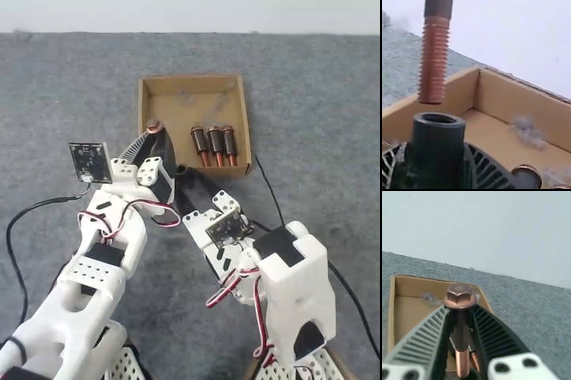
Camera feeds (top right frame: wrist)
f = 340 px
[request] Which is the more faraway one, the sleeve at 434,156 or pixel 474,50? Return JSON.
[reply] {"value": "pixel 474,50"}
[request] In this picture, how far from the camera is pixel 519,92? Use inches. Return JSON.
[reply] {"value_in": 12.1}
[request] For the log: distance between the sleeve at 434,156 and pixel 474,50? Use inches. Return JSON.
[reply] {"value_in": 14.0}
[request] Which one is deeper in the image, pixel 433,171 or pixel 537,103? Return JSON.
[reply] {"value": "pixel 537,103"}
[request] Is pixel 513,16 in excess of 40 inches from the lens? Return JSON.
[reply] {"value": false}
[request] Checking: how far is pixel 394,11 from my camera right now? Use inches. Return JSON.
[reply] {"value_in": 19.2}
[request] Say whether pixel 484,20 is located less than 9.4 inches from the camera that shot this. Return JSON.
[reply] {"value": false}
